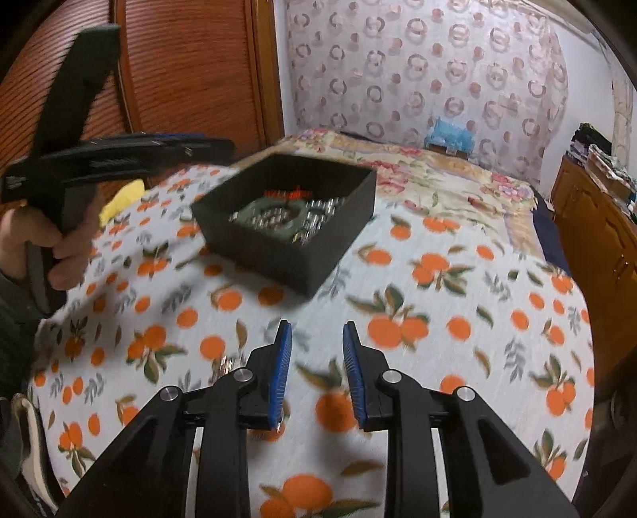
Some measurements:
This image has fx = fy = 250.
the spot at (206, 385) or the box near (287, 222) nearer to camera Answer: the spot at (206, 385)
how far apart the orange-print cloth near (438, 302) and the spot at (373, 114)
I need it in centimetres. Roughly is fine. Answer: 202 cm
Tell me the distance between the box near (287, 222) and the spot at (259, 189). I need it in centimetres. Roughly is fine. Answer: 8 cm
